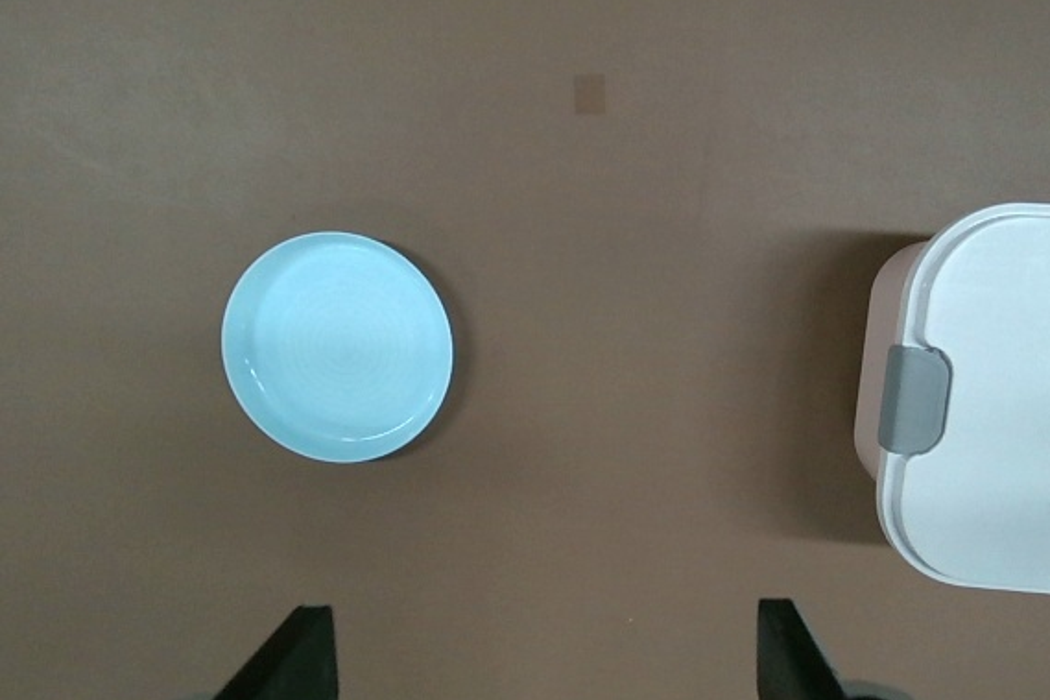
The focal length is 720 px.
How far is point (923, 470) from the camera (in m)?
0.431
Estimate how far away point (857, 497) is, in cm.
59.0
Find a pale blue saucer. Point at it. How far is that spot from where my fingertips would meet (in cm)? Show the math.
Where the fingertips would meet: at (551, 616), depth ≈ 16.4 cm
Pale blue saucer: at (338, 355), depth ≈ 57.6 cm
Forward = object depth - fingertip depth = 57.6 - 16.4 = 41.2 cm
Right of the fingertips ≈ -19.7 cm
Down from the fingertips ≈ -5.5 cm
Distance = √(forward² + right² + down²) = √(41.2² + (-19.7)² + (-5.5)²) = 46.0 cm
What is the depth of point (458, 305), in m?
0.574
